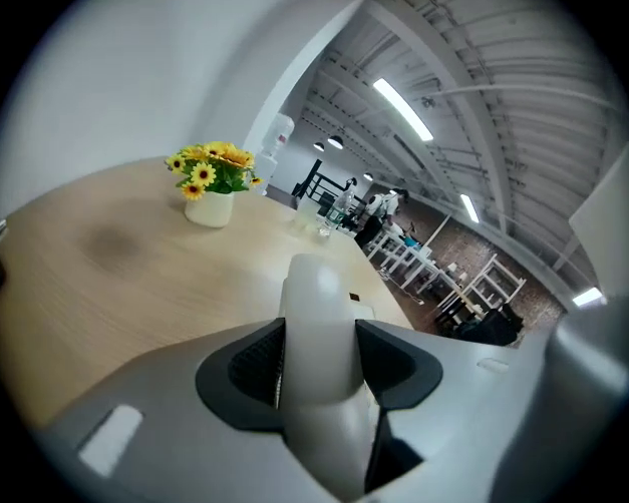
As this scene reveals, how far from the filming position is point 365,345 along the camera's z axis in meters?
0.08

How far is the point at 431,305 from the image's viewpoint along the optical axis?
10.456ft

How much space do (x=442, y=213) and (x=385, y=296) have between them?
572.9 cm

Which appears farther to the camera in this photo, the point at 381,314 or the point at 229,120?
the point at 229,120

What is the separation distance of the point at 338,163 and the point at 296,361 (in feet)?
20.68

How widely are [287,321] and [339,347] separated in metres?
0.04

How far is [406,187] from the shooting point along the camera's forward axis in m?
5.04

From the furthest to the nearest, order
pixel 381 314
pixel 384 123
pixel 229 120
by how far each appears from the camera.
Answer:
pixel 384 123, pixel 229 120, pixel 381 314

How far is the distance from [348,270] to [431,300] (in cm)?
455.0

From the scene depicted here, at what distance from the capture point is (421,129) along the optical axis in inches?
62.21

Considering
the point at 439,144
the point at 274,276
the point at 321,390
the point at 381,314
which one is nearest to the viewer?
the point at 321,390

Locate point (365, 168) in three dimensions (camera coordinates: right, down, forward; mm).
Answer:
(2015, -3278, 5367)

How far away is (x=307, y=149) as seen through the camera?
16.569ft

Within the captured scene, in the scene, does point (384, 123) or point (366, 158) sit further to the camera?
point (366, 158)

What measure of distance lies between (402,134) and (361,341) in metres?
4.19

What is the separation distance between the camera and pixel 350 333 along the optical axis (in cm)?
8.8

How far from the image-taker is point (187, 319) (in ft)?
0.47

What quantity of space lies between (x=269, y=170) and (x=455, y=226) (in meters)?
5.48

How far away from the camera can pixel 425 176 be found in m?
3.71

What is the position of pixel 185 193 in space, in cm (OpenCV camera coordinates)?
(-21.1, -9.3, 19.4)

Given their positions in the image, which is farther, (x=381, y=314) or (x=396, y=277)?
(x=396, y=277)

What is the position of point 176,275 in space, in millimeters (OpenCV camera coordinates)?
(-198, 34, 172)

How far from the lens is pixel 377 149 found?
402.4 centimetres
